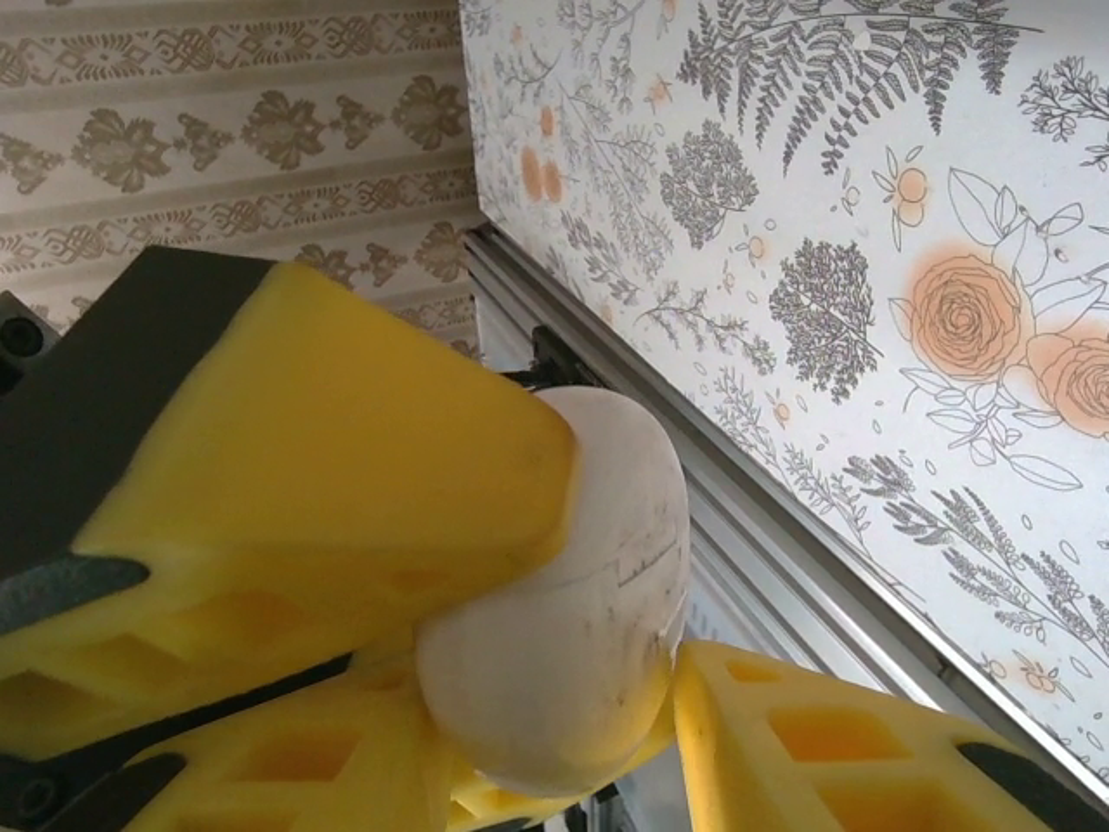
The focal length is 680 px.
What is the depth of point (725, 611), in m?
0.395
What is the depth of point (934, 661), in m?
0.254
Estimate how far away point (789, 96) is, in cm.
24.5
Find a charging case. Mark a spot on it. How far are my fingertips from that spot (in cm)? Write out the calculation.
Where the fingertips would meet: pixel (568, 673), depth: about 9.3 cm
Charging case: pixel (572, 590), depth: about 7.3 cm
Forward = object depth - fingertip depth = 7.3 - 9.3 = -2.0 cm
Right of the fingertips: about 0.0 cm
Down from the fingertips: about -1.7 cm
Distance = sqrt(forward^2 + right^2 + down^2) = sqrt((-2.0)^2 + 0.0^2 + (-1.7)^2) = 2.6 cm
